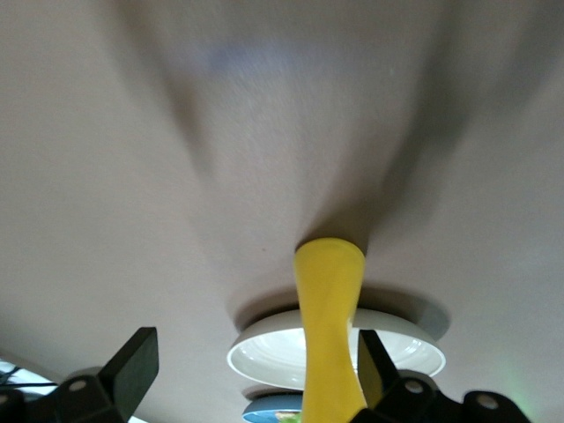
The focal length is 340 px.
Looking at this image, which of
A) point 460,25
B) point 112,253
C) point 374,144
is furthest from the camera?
point 112,253

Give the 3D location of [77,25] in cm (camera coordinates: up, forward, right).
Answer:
(6.4, 11.6, -7.1)

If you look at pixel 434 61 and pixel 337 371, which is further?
pixel 337 371

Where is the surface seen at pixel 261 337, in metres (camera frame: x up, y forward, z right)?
(-0.119, 0.324, -0.022)

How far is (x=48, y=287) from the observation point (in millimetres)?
276

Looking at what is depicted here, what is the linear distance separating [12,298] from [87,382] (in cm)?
26.0

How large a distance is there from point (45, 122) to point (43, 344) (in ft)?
1.170

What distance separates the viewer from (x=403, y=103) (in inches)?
5.22

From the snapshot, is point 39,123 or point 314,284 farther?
point 314,284

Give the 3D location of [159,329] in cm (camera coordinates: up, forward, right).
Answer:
(-11.6, 33.8, -12.4)

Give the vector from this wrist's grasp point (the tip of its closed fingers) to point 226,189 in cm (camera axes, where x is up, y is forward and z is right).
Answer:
(7.2, 1.3, -1.9)

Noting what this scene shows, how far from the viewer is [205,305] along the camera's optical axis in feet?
0.945

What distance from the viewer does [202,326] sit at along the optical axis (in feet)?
1.070

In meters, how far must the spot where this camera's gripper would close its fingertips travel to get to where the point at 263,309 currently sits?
0.127

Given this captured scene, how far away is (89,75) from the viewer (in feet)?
0.427

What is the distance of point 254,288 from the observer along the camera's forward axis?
10.22 inches

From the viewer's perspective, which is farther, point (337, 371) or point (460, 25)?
point (337, 371)

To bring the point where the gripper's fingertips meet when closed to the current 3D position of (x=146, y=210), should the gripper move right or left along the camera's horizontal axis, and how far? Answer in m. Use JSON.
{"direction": "left", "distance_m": 0.067}

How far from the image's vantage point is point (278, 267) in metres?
0.235

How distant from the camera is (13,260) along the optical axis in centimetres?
24.4

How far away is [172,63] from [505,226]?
0.187 meters

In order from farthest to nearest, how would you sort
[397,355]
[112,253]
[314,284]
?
[397,355] > [112,253] > [314,284]

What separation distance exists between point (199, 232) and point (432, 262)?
14.9 cm

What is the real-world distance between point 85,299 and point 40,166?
6.44 inches

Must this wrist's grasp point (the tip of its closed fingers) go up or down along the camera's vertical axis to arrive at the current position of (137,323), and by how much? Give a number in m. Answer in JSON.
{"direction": "down", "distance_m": 0.048}

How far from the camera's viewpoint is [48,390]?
54.0cm

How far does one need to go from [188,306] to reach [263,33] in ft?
0.782
